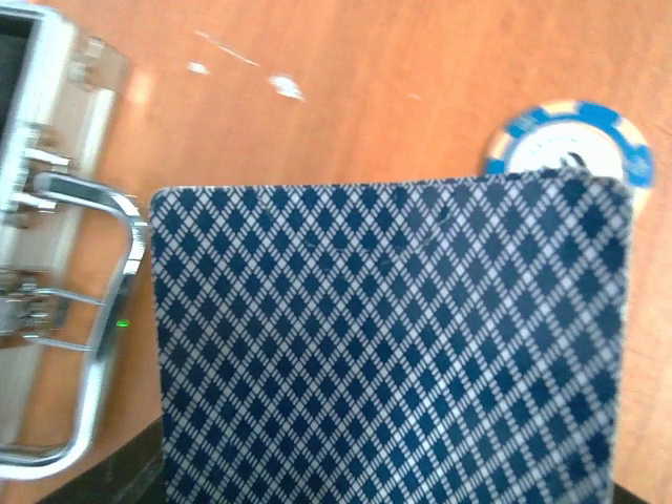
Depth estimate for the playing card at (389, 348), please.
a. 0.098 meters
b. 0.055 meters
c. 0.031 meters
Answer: b
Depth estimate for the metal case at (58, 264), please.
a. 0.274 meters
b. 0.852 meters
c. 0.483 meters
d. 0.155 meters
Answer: d
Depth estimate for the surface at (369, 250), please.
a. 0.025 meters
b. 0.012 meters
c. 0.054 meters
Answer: c
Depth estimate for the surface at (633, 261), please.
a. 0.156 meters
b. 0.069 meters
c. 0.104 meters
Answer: c
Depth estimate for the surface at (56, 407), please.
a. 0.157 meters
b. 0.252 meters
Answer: a
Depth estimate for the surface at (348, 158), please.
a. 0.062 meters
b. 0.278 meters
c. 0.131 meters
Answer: c
